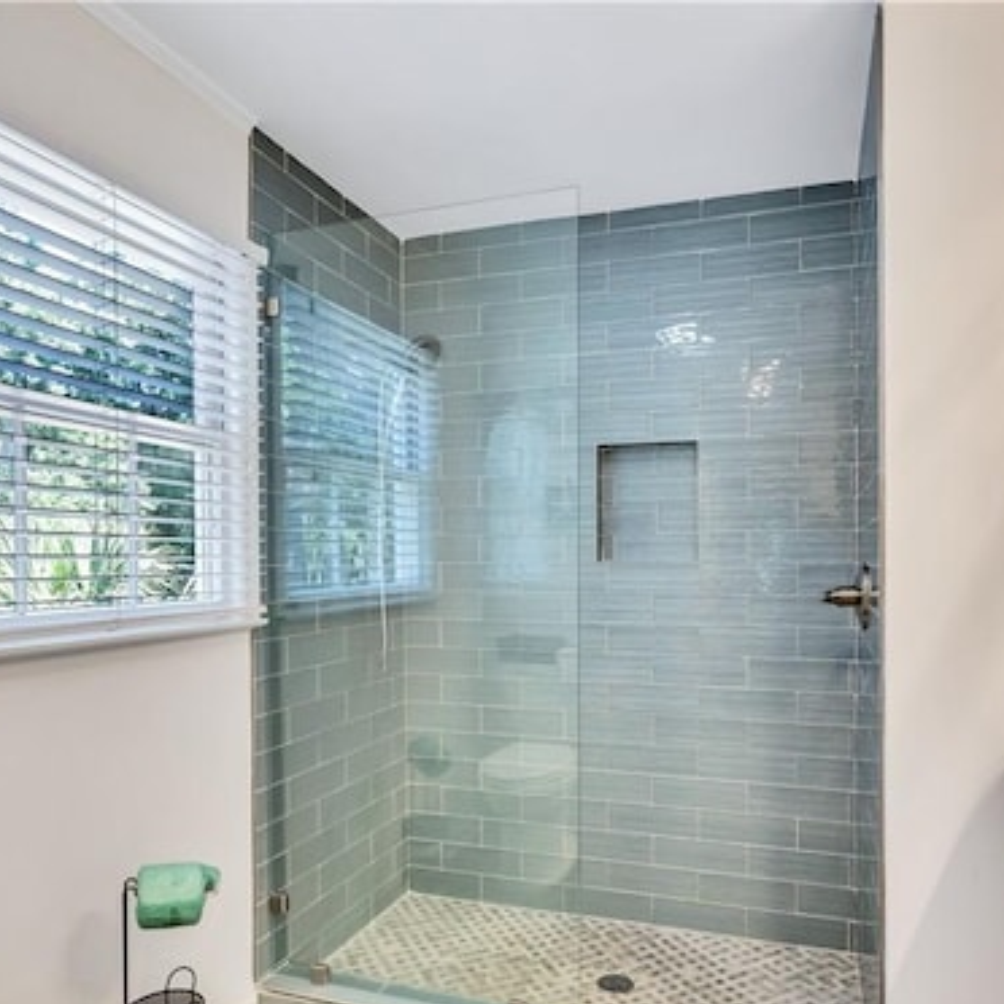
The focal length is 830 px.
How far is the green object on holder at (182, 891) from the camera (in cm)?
170.4
